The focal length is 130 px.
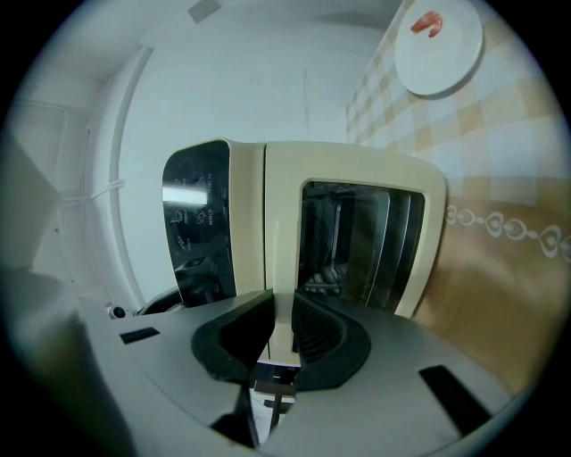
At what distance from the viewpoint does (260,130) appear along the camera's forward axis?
0.394 metres

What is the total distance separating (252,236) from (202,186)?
0.051 meters

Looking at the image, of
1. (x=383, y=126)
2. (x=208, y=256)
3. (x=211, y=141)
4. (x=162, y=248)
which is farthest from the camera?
(x=162, y=248)

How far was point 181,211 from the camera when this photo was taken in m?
0.091

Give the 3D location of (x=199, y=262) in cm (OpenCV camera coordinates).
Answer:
(-7.3, 3.2, 9.9)

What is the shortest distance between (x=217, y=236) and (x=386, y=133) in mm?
285

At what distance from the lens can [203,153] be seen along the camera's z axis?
0.079 m

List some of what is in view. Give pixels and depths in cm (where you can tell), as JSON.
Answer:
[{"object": "glass door", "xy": [357, 233]}, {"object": "black control panel", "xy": [198, 215], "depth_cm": 8.9}]

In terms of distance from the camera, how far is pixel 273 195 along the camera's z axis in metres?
0.093

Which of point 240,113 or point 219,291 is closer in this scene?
point 219,291

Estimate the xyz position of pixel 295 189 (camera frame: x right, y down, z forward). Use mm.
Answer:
(7, -24, 90)

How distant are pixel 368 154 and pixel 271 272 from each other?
112 mm

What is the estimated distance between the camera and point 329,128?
36.1cm

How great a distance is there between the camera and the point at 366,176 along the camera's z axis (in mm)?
82

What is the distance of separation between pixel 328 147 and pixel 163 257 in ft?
2.785

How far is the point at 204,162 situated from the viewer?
0.080 m

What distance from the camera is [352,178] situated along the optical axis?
0.083 meters

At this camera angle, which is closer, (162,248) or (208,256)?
(208,256)
